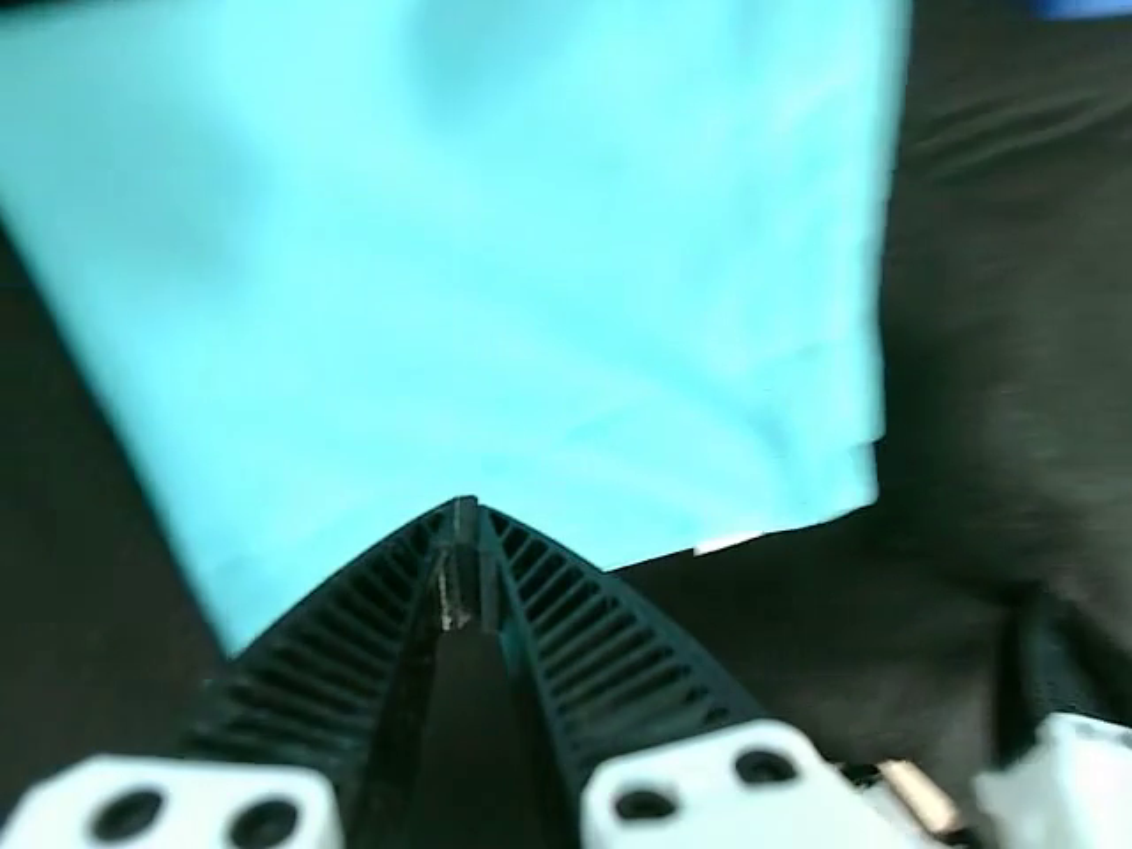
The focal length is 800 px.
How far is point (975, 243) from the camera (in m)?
0.18
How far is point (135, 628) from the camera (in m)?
0.23
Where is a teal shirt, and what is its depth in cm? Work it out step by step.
Location: (531, 267)
Edge pixels: (62, 325), (874, 325)
Apparent size = 874 - 62 = 812 px
Physical size: about 19.7 cm
Depth = focal length * physical size / apparent size = 800 * 19.7 / 812 = 19.4 cm
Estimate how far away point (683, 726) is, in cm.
8.4
